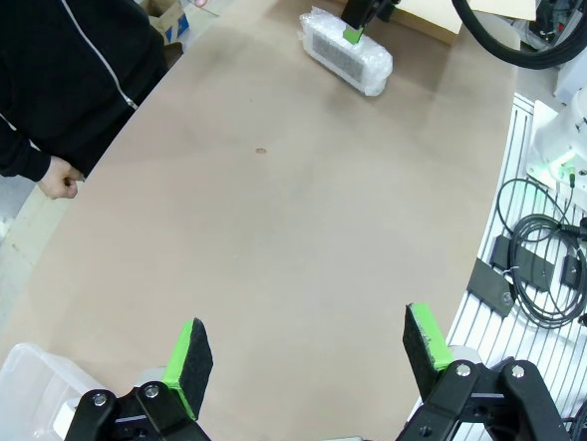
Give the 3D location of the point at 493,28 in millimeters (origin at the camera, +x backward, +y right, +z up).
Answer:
(-634, 447, 424)

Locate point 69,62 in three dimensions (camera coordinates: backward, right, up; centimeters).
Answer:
(-45.7, -35.5, 25.1)

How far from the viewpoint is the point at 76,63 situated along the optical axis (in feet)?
1.53

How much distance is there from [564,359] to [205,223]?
2.400 feet

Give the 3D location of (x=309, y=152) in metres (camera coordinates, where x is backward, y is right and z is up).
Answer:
(-0.533, 0.024, 0.102)

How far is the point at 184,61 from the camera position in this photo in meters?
0.60

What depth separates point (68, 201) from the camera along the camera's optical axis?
4.726 ft

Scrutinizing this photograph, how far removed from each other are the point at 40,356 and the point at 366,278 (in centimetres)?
43.3

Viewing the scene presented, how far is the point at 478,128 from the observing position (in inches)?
21.55

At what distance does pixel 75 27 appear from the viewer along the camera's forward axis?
0.43m

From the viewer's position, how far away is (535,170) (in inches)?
26.43

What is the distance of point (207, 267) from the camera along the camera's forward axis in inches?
18.83

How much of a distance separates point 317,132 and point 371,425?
0.43m

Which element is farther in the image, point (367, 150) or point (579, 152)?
point (579, 152)

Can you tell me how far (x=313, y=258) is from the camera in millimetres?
481

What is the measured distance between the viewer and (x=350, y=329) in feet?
1.48

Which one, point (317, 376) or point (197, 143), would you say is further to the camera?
point (197, 143)

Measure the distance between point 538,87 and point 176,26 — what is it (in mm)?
2095

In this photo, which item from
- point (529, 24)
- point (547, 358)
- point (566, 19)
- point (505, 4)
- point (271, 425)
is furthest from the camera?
point (529, 24)

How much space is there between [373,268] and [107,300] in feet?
1.24

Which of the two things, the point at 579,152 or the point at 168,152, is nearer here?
the point at 168,152

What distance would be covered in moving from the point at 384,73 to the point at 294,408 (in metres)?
0.48

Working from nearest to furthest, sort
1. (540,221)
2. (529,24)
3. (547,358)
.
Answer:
(547,358) < (540,221) < (529,24)
